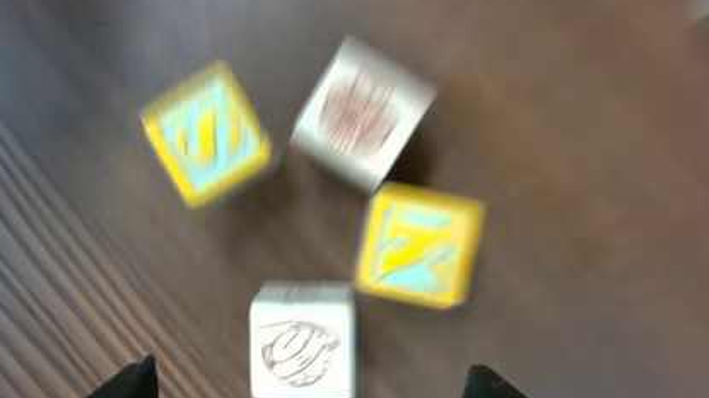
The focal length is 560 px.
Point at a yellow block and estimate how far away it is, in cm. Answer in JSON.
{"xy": [422, 229], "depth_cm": 15.9}
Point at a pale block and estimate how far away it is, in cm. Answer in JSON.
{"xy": [301, 310], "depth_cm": 16.2}
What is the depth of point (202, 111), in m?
0.162
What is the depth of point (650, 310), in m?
0.186
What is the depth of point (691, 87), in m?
0.183
